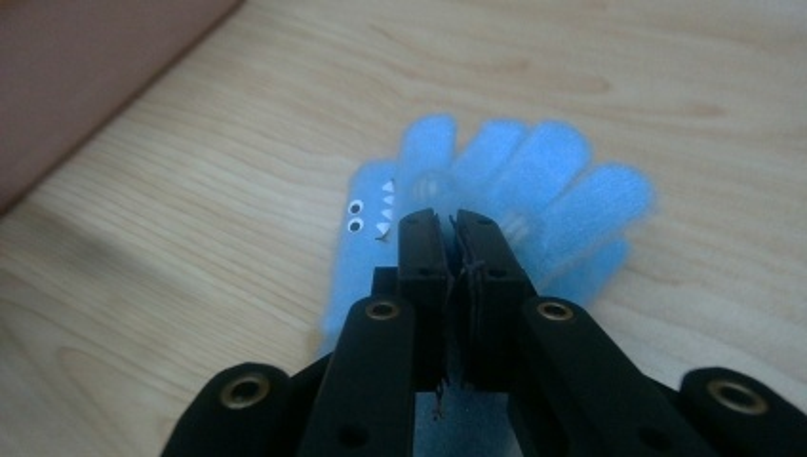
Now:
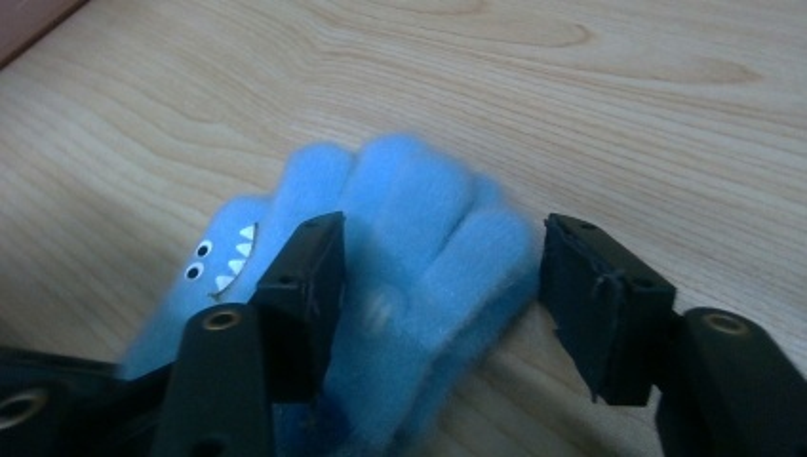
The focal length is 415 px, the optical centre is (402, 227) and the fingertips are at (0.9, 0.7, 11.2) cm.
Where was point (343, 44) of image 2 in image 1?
[424, 93]
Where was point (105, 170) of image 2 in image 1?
[246, 196]
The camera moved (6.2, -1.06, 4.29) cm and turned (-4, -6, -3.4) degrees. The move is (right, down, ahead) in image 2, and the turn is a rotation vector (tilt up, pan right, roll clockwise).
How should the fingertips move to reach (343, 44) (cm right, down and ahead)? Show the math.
Match in image 1: (424, 93)
Lens distortion: small
Without the rotation = (424, 93) rotated by (4, 6, 3.4) degrees = (478, 61)
Disparity in x = 478 − 343 = 135 px
Pixels from centre = 478 − 402 = 76 px
Depth = (focal length × move right − pixels from centre × move ahead) / disparity = (415 × 6.2 − 76 × 4.29) / 135 = (2573 − 326.04) / 135 = 2246.96 / 135 = 16.6 cm
Right of the camera = (x − centre x) × depth / focal length = (343 − 402) × 16.6 / 415 = -2.4 cm
Down from the camera = (y − centre y) × depth / focal length = (44 − 227) × 16.6 / 415 = -7.3 cm
Offset = (right, down, depth) − fingertips = (-2.4, -7.3, 16.6) − (0.9, 0.7, 11.2) = (-3.3, -8.0, 5.4) cm
Between the fingers? no
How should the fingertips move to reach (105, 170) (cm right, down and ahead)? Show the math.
Match in image 1: (246, 196)
Lens distortion: small
Without the rotation = (246, 196) rotated by (4, 6, 3.4) degrees = (296, 160)
Disparity in x = 296 − 105 = 191 px
Pixels from centre = 296 − 402 = -106 px
Depth = (focal length × move right − pixels from centre × move ahead) / disparity = (415 × 6.2 − (-106) × 4.29) / 191 = (2573 − (-454.74)) / 191 = 3027.74 / 191 = 15.9 cm
Right of the camera = (x − centre x) × depth / focal length = (105 − 402) × 15.9 / 415 = -11.4 cm
Down from the camera = (y − centre y) × depth / focal length = (170 − 227) × 15.9 / 415 = -2.2 cm
Offset = (right, down, depth) − fingertips = (-11.4, -2.2, 15.9) − (0.9, 0.7, 11.2) = (-12.3, -2.9, 4.7) cm
Between the fingers? no
